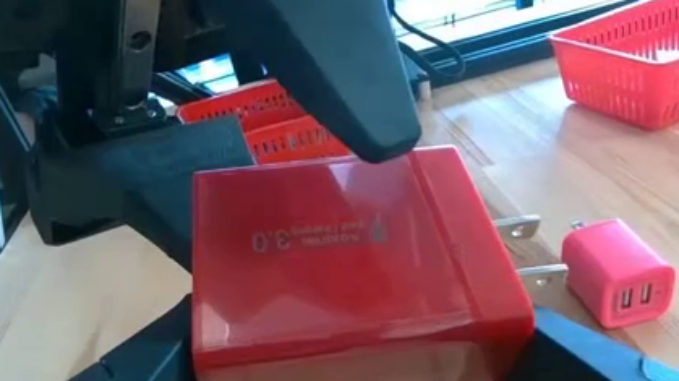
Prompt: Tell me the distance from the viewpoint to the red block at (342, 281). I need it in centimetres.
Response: 8.9 centimetres, roughly.

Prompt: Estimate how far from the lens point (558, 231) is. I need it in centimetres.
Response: Approximately 31.9 centimetres.

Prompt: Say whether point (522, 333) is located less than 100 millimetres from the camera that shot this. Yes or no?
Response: yes

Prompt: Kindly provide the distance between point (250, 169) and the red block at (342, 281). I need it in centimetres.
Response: It comes to 3.4 centimetres.

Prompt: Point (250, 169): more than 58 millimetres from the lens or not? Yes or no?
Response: yes

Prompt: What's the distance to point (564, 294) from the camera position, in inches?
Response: About 10.8 inches.

